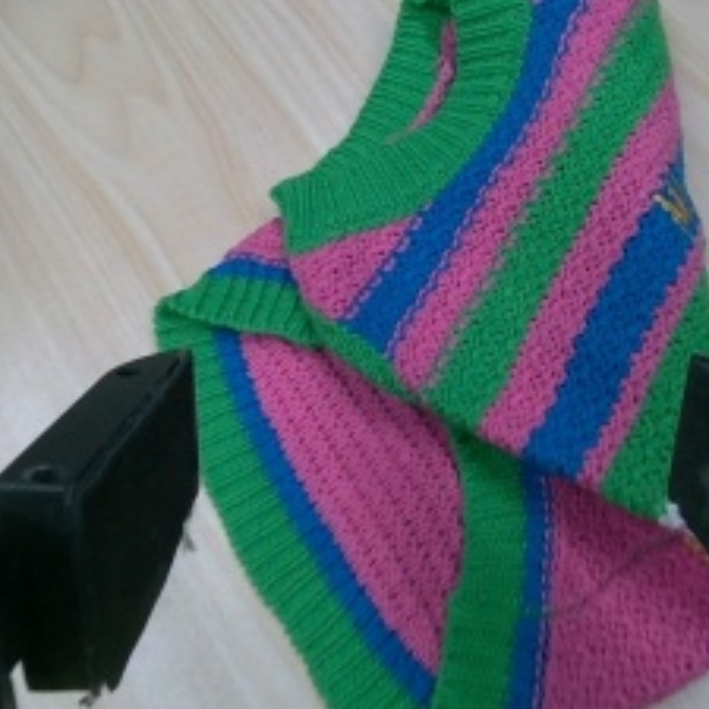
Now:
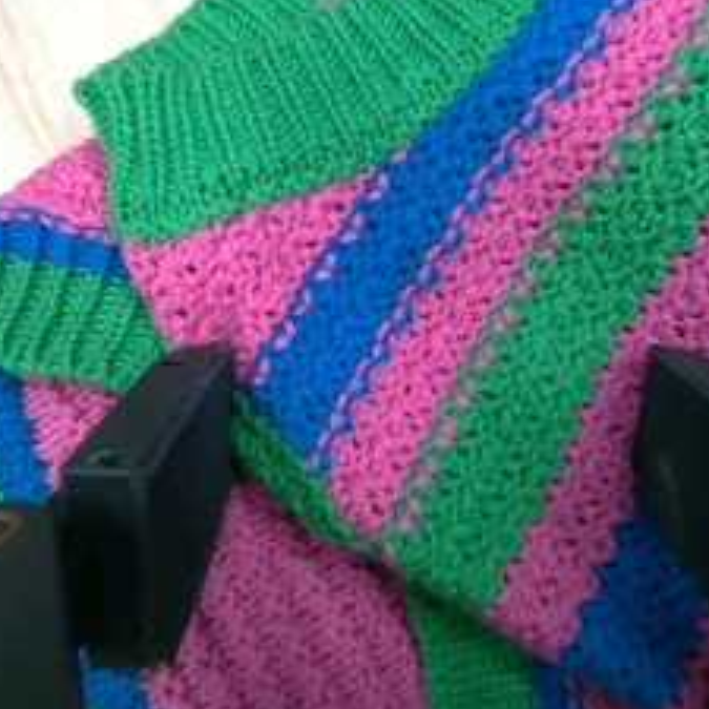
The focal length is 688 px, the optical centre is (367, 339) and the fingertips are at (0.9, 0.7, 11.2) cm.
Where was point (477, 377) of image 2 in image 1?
[470, 314]
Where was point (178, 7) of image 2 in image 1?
[317, 150]
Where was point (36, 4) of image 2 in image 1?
[244, 154]
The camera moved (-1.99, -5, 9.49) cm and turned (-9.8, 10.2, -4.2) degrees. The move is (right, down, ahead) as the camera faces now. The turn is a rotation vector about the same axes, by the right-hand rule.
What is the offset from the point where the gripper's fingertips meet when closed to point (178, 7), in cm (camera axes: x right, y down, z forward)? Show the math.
Match in image 1: (317, 150)
Lens distortion: small, but the shift is too small to rely on once the turn is undone
Depth ≈ 12.3 cm
Right of the camera = (x − centre x) × depth ÷ focal length = (178 − 367) × 12.3 ÷ 688 = -3.4 cm
Down from the camera = (y − centre y) × depth ÷ focal length = (7 − 339) × 12.3 ÷ 688 = -5.9 cm
From the fingertips = (right, down, depth) − fingertips = (-3.4, -5.9, 12.3) − (0.9, 0.7, 11.2) = (-4.3, -6.6, 1.1) cm
Between the fingers? no
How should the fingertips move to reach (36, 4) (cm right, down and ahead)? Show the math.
Match in image 1: (244, 154)
Lens distortion: small
Corrected for the turn = (244, 154) rotated by (9.8, -10.2, 4.2) degrees = (119, -8)
Shift in x = 119 − 36 = 83 px
Pixels from centre = 119 − 367 = -248 px
Depth = (focal length × move right − pixels from centre × move ahead) ÷ shift = (688 × (-1.99) − (-248) × 9.49) ÷ 83 = (-1369.12 − (-2353.52)) ÷ 83 = 984.4 ÷ 83 = 11.9 cm
Right of the camera = (x − centre x) × depth ÷ focal length = (36 − 367) × 11.9 ÷ 688 = -5.7 cm
Down from the camera = (y − centre y) × depth ÷ focal length = (4 − 339) × 11.9 ÷ 688 = -5.8 cm
From the fingertips = (right, down, depth) − fingertips = (-5.7, -5.8, 11.9) − (0.9, 0.7, 11.2) = (-6.6, -6.5, 0.7) cm
Between the fingers? no
